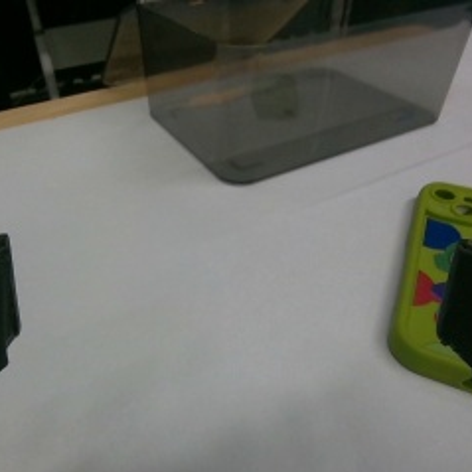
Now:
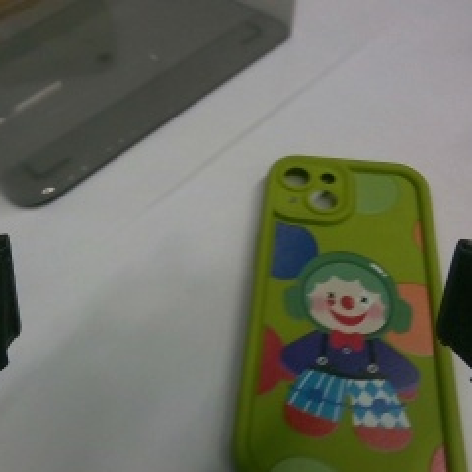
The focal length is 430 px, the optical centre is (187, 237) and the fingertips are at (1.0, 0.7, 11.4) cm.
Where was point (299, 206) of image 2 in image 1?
[446, 210]
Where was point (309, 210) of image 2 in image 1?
[454, 214]
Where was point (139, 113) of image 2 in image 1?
[316, 146]
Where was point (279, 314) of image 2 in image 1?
[430, 267]
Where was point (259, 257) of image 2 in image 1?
[413, 234]
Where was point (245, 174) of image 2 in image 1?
[399, 194]
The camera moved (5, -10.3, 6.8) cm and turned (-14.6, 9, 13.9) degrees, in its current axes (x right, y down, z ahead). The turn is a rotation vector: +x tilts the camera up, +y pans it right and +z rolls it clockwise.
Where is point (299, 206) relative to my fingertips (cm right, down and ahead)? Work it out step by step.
Same point in image 1: (446, 210)
Lens distortion: small
With the camera's turn undone = (446, 210) rotated by (14.6, -9, -13.9) degrees = (348, 49)
Disparity in y = 49 - 206 = -157 px
Pixels from centre = 49 - 237 = -188 px
Depth = (focal length · move down - pixels from centre · move ahead) / disparity = (430 · (-10.3) - (-188) · 6.8) / (-157) = (-4429 - (-1278.4)) / (-157) = -3150.6 / (-157) = 20.1 cm
Right of the camera = (x - centre x) · depth / focal length = (299 - 187) · 20.1 / 430 = 5.2 cm
Down from the camera = (y - centre y) · depth / focal length = (206 - 237) · 20.1 / 430 = -1.4 cm
From the fingertips = (right, down, depth) - fingertips = (5.2, -1.4, 20.1) - (1.0, 0.7, 11.4) = (4.2, -2.1, 8.7) cm
Is that point where the fingertips would close? no
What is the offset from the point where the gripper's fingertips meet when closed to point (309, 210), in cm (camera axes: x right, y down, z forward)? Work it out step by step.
Same point in image 1: (454, 214)
Lens distortion: small
With the camera's turn undone = (454, 214) rotated by (14.6, -9, -13.9) degrees = (356, 51)
Disparity in y = 51 - 210 = -159 px
Pixels from centre = 51 - 237 = -186 px
Depth = (focal length · move down - pixels from centre · move ahead) / disparity = (430 · (-10.3) - (-186) · 6.8) / (-159) = (-4429 - (-1264.8)) / (-159) = -3164.2 / (-159) = 19.9 cm
Right of the camera = (x - centre x) · depth / focal length = (309 - 187) · 19.9 / 430 = 5.6 cm
Down from the camera = (y - centre y) · depth / focal length = (210 - 237) · 19.9 / 430 = -1.2 cm
From the fingertips = (right, down, depth) - fingertips = (5.6, -1.2, 19.9) - (1.0, 0.7, 11.4) = (4.6, -1.9, 8.5) cm
Is that point where the fingertips would close? no
